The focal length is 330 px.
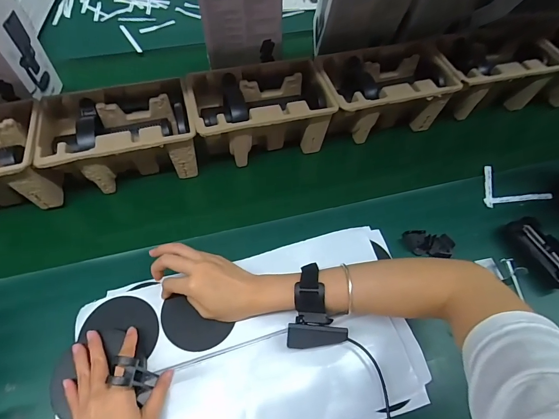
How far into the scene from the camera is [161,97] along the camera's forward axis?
530 millimetres

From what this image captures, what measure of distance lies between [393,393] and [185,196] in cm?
45.5

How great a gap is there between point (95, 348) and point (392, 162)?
628 millimetres

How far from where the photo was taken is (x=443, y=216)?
0.539m

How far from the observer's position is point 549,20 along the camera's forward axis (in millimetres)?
636

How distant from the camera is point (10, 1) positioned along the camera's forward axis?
543 mm

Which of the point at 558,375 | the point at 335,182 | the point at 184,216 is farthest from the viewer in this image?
the point at 335,182

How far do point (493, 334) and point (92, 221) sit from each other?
611 millimetres

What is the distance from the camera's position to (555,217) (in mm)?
597

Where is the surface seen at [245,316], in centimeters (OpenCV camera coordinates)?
(-4.2, 13.1, 40.3)

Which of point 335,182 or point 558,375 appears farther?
point 335,182

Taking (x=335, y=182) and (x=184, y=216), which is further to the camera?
(x=335, y=182)

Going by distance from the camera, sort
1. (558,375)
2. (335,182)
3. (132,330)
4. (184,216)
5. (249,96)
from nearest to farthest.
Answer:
(558,375) → (132,330) → (249,96) → (184,216) → (335,182)

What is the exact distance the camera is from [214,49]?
62.5 centimetres

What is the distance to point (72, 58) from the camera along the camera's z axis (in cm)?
74.6

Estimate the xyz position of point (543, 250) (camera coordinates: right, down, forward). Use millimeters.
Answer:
(402, 62, 510)

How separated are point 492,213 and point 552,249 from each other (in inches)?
3.65

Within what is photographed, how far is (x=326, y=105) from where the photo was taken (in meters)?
0.547

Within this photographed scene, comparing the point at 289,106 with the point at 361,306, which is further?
the point at 289,106

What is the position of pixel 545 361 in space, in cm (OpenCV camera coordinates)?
(18.0, 10.3, 22.7)

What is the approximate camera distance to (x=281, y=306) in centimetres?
40.6

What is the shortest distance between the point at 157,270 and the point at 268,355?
0.167 m

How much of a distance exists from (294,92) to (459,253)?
37.7 cm
